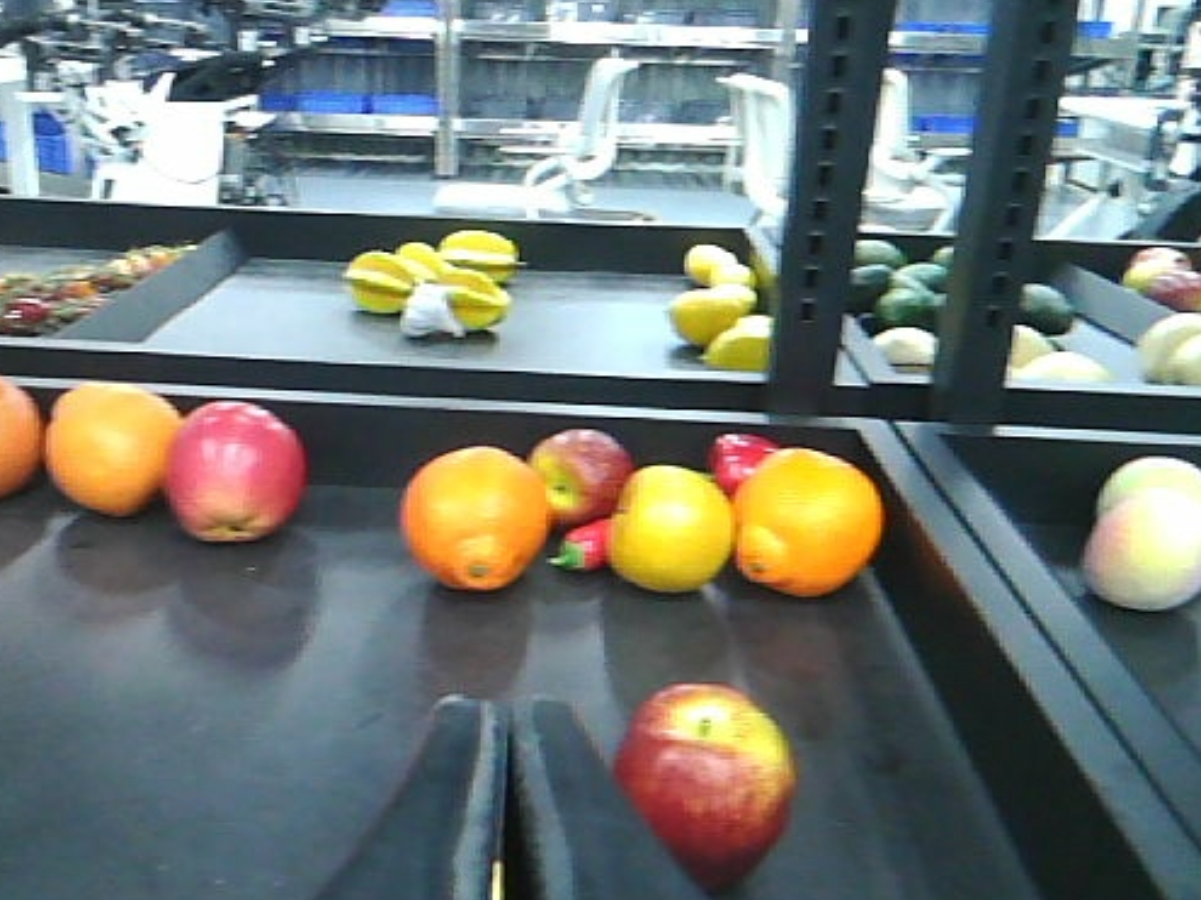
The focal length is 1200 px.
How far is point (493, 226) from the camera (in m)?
1.65
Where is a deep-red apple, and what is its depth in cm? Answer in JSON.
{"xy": [704, 762], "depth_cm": 48.5}
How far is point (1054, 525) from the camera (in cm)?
89.7
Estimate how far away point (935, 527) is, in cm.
73.3
